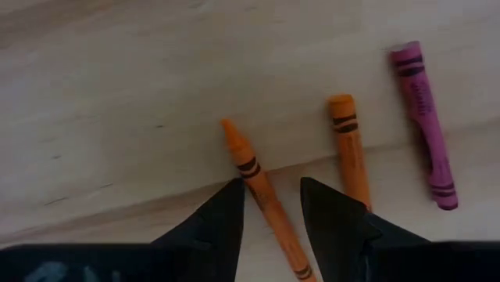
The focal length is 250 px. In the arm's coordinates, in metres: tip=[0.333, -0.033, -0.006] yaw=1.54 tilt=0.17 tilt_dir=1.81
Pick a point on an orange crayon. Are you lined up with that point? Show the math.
Orange crayon: at (254, 176)
Going straight down, the gripper lands at: (275, 187)
Error right in the picture ≈ -0.010 m
Error up in the picture ≈ 0.008 m
Picture right, in the arm's axes = (cos(yaw), sin(yaw)) = (cos(1.54), sin(1.54)) = (0.031, 1.000)
Picture up, in the arm's axes = (-sin(yaw), cos(yaw)) = (-1.000, 0.031)
Move = error right · picture right + error up · picture up = -0.010 · (0.031, 1.000) + 0.008 · (-1.000, 0.031) = (-0.008, -0.010) m
Target = tip + move = (0.333, -0.033) + (-0.008, -0.010) = (0.325, -0.043) m
Length of the move = √((-0.008)² + (-0.010)²) = 0.013 m
Lined up (within 0.02 m)? 0.013 < 0.02, so yes
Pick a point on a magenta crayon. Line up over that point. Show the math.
Magenta crayon: at (423, 124)
Going straight down, the gripper lands at: (275, 187)
Error right in the picture ≈ 0.059 m
Error up in the picture ≈ 0.027 m
Picture right, in the arm's axes = (cos(yaw), sin(yaw)) = (cos(1.54), sin(1.54)) = (0.031, 1.000)
Picture up, in the arm's axes = (-sin(yaw), cos(yaw)) = (-1.000, 0.031)
Move = error right · picture right + error up · picture up = 0.059 · (0.031, 1.000) + 0.027 · (-1.000, 0.031) = (-0.025, 0.060) m
Target = tip + move = (0.333, -0.033) + (-0.025, 0.060) = (0.308, 0.027) m
Length of the move = √((-0.025)² + 0.060²) = 0.065 m
Lined up to begin with (within 0.02 m)? 0.065 ≥ 0.02, so no
